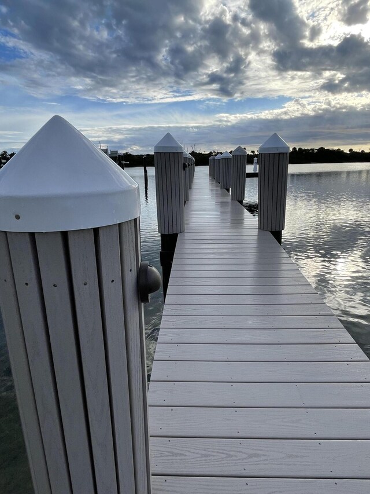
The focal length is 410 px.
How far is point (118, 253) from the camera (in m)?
1.67
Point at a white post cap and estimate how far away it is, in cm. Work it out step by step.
Pixel: (274, 145)
Edges: (259, 146), (287, 144)
Span in pixels = sqrt((287 - 259)^2 + (146 - 144)^2) = 28 px
Physical span: about 34.0 cm
Distance = focal length * physical span / span in pixels = 410 * 34.0 / 28 = 497.9 cm
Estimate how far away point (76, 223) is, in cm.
160.4
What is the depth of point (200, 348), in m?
2.77
